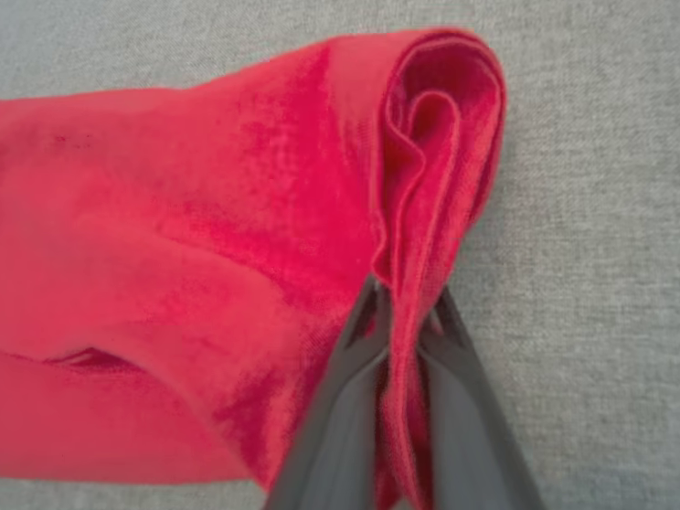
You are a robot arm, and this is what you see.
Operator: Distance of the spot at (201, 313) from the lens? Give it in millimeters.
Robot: 111 mm
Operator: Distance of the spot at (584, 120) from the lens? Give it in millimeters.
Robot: 98 mm
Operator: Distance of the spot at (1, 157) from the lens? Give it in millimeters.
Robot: 152 mm
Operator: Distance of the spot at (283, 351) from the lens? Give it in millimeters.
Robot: 97 mm
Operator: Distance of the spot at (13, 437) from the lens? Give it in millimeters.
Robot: 130 mm
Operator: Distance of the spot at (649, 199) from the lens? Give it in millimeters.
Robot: 87 mm
